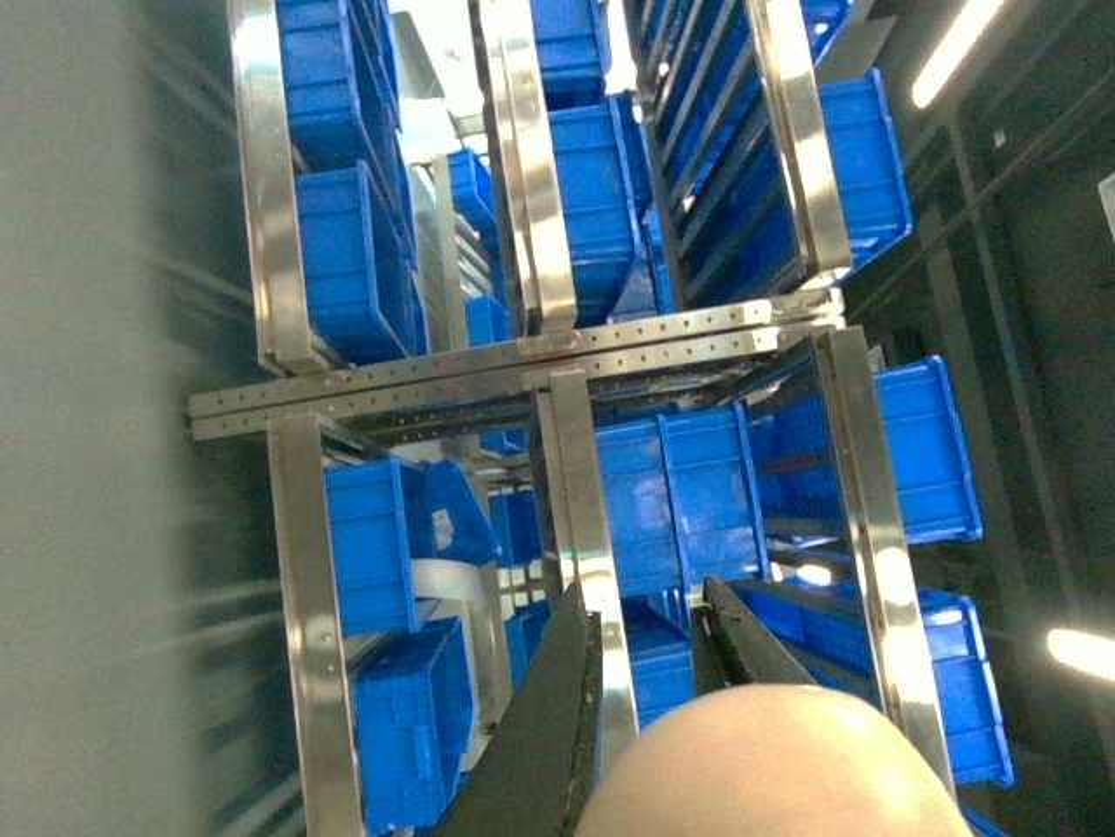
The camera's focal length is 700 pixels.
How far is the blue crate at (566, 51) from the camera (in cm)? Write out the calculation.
Physical size ≈ 14.9 cm
Edge pixels: (538, 56), (607, 45)
Size in the image = √((607 - 538)² + (56 - 45)²) = 70 px
Distance = focal length × physical size / size in the image = 700 × 14.9 / 70 = 149.0 cm
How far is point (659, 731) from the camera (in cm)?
7.7
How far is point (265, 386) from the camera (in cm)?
154.3
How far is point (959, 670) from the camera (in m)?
1.37
